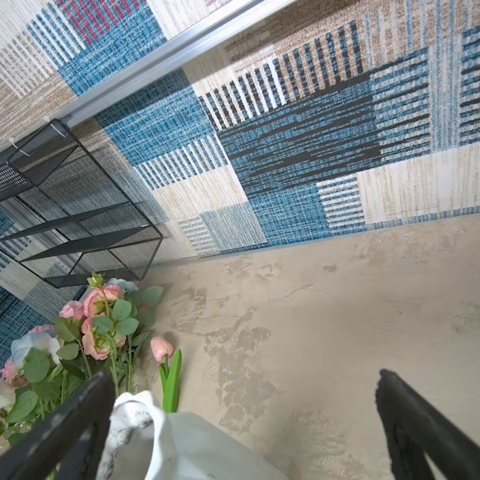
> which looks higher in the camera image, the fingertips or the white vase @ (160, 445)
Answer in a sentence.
In the camera image, the fingertips appear higher than the white vase @ (160, 445).
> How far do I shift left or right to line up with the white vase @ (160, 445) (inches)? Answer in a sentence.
The lateral move that lines the hand up with the white vase @ (160, 445) is 1.9 in left.
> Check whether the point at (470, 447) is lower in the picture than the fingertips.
Yes.
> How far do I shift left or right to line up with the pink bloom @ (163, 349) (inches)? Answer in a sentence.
The lateral move that lines the hand up with the pink bloom @ (163, 349) is 6.0 in left.
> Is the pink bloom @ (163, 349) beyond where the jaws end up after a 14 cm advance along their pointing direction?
Yes
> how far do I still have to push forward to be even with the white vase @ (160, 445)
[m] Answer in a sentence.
Counting only the direction the gripper points, the white vase @ (160, 445) is ahead of the jaw tips by 0.022 m.
